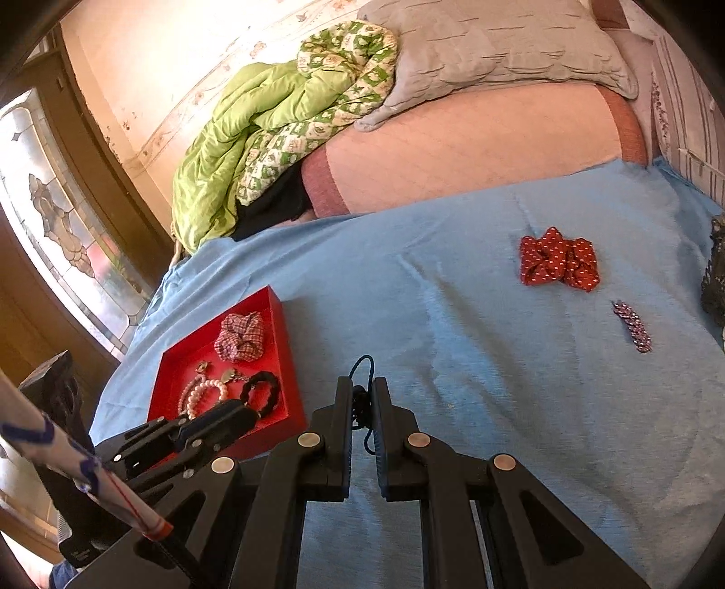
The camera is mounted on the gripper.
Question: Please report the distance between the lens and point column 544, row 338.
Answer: 0.206 m from the camera.

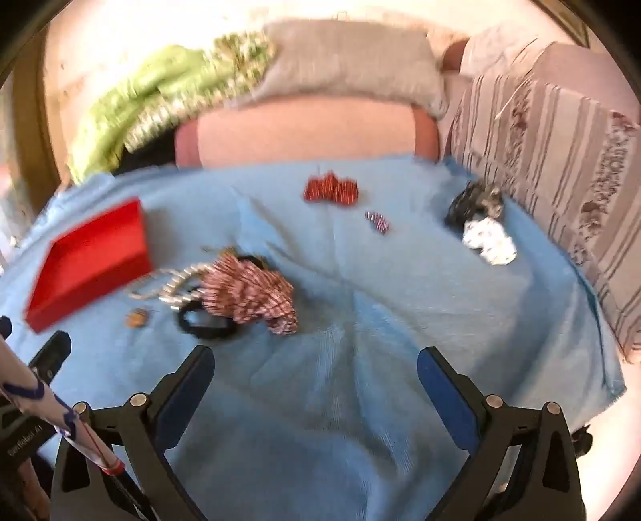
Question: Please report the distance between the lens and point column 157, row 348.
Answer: 0.192 m from the camera.

